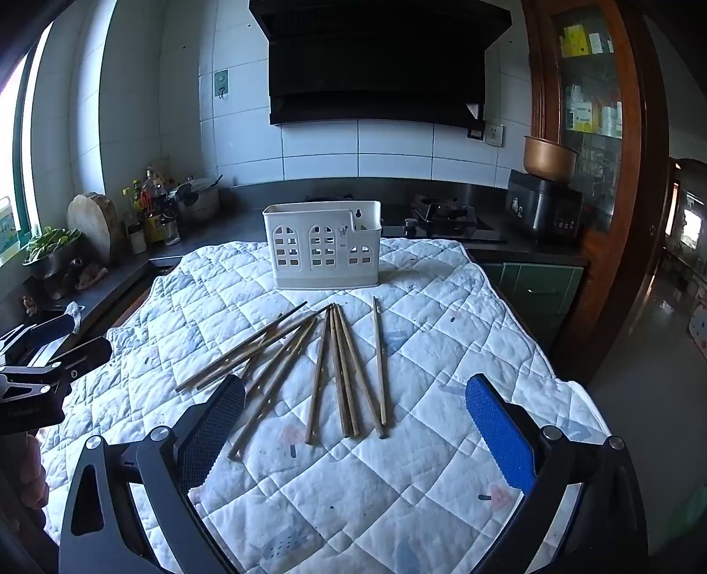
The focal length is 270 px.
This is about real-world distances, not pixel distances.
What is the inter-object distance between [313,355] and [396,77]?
1.064 meters

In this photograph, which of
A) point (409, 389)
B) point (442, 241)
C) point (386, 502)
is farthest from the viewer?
point (442, 241)

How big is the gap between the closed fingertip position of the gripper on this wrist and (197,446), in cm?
8.1

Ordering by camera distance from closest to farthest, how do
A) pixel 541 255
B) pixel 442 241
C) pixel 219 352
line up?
pixel 219 352 < pixel 442 241 < pixel 541 255

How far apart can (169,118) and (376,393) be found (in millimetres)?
1485

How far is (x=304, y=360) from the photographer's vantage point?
1.100 ft

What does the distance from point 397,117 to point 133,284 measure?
113.0 centimetres

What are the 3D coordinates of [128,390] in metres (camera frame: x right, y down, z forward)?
(-0.310, 0.124, 0.266)

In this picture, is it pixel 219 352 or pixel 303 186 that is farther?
pixel 303 186

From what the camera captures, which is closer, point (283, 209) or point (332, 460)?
point (332, 460)

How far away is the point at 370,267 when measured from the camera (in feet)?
1.548

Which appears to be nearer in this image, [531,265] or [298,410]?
[298,410]

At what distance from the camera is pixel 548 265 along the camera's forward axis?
735 mm

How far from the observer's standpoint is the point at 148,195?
745 millimetres

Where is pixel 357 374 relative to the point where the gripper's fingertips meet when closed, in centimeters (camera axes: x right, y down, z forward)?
(0.5, 5.1, 18.8)

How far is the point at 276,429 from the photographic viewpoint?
248 millimetres

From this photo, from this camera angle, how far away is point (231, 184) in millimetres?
1103

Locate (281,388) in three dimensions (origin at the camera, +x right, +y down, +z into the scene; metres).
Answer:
(-0.081, 0.100, 0.295)

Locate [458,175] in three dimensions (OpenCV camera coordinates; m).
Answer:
(0.489, -0.575, 1.086)

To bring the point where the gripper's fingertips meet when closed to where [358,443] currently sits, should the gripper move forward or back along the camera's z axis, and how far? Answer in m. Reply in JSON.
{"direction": "forward", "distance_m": 0.108}

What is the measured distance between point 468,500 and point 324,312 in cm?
33.0

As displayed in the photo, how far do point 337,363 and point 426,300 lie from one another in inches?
7.94

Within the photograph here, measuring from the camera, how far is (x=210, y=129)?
0.946 meters

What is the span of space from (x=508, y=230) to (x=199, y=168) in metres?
1.384

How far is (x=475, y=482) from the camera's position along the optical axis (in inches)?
7.48

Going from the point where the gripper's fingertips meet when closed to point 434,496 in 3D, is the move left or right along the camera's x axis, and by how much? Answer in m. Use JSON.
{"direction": "right", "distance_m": 0.070}

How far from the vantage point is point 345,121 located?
969mm
